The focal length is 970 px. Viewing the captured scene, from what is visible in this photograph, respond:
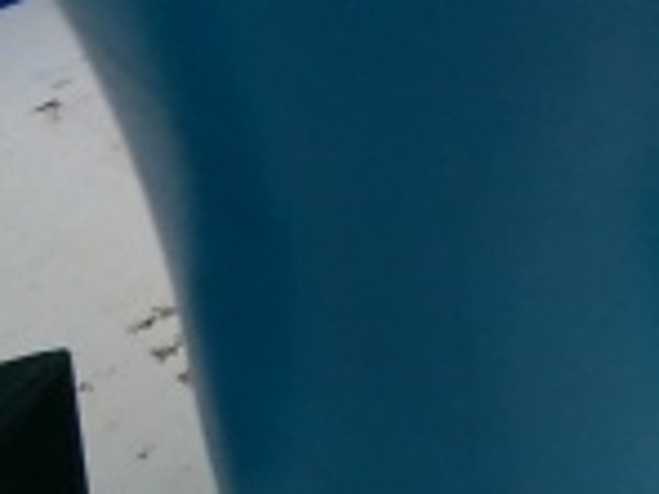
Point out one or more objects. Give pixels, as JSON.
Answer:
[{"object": "bottle", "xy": [478, 242]}]

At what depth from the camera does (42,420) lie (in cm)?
8.8

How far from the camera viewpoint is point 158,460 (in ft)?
0.65

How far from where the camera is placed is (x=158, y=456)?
0.20m

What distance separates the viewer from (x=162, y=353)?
0.738ft

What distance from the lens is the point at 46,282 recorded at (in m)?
0.25
